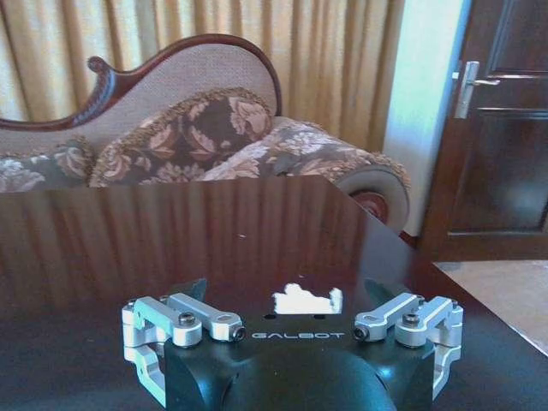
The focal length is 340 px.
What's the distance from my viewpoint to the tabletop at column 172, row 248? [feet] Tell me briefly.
About 1.0 feet from the camera.

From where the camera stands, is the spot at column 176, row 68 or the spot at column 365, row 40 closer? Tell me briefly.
The spot at column 176, row 68 is the nearer one.

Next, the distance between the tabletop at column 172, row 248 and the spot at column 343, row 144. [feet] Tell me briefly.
It's about 3.0 feet.

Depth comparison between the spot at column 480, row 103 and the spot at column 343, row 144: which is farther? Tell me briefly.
The spot at column 480, row 103 lies farther out.

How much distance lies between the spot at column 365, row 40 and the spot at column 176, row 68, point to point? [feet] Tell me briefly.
About 4.6 feet, straight-line.

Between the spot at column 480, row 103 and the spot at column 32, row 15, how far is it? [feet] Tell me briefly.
Roughly 7.3 feet in a straight line.

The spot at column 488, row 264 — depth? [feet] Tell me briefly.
The depth is 5.9 feet.

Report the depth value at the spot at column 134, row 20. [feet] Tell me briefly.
Close to 5.8 feet.

